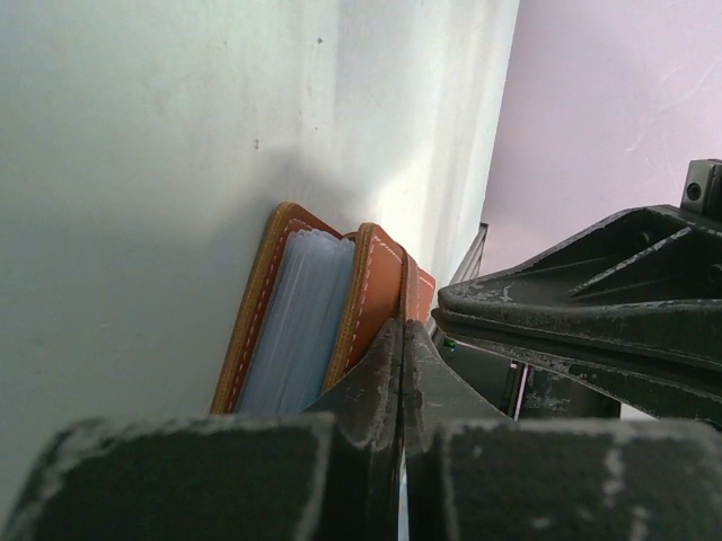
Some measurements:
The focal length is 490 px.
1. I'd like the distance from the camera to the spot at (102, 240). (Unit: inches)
approximately 3.0 in
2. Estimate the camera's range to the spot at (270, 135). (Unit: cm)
approximately 11.3 cm
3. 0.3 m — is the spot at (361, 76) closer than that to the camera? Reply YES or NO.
YES
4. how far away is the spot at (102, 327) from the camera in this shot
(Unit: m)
approximately 0.080 m
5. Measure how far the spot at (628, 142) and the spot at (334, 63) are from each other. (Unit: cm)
approximately 55.5 cm
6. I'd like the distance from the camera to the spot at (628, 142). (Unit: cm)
approximately 56.4 cm
